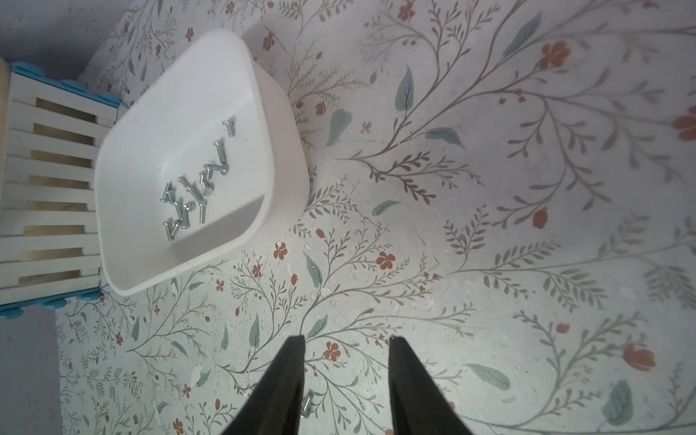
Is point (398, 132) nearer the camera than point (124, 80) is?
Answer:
Yes
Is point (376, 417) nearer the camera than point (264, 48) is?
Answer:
Yes
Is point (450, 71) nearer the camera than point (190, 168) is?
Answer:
Yes
